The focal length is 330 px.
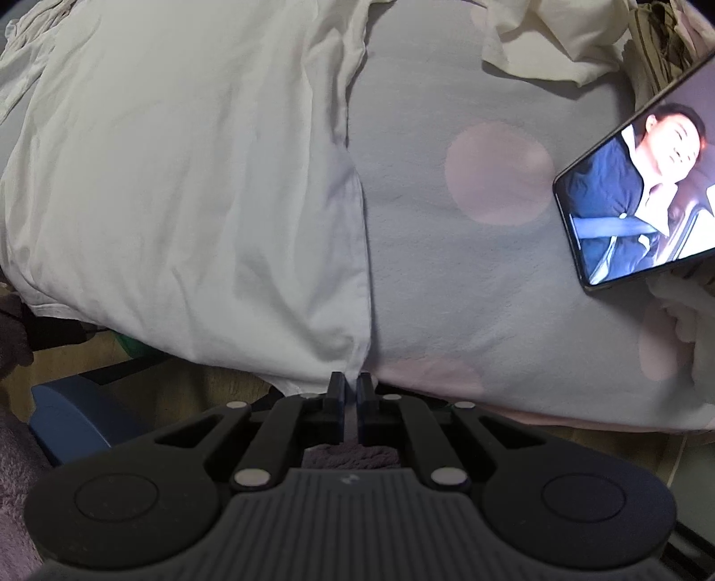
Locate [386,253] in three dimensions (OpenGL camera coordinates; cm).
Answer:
(1.6, 2.3, -16.1)

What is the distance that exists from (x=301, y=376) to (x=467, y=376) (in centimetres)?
8.7

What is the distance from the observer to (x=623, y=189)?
113 mm

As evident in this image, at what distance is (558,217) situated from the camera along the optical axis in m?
0.156

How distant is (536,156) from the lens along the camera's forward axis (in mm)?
156

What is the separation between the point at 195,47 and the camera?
6.99 inches

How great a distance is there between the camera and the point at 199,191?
16.9 cm

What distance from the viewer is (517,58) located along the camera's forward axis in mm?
159

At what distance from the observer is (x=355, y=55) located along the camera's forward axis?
0.165 metres

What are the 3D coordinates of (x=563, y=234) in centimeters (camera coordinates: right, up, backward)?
(11.6, 3.7, -15.6)

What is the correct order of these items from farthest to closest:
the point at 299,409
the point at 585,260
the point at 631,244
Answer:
the point at 585,260
the point at 631,244
the point at 299,409

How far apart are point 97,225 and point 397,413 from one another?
22.6 cm

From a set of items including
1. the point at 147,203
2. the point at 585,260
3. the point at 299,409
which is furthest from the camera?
the point at 147,203

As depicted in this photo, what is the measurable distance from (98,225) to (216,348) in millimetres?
130

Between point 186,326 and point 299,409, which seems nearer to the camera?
point 299,409

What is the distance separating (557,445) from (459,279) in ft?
0.354

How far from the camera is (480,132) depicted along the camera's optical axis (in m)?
0.159

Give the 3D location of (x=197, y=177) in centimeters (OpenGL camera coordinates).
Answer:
(-9.2, 7.2, -17.0)

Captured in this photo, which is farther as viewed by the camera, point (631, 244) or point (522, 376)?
point (522, 376)

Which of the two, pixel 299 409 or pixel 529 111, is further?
pixel 529 111

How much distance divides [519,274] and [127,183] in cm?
24.8

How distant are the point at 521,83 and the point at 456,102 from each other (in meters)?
0.053

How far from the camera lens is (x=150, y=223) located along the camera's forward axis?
17.3cm
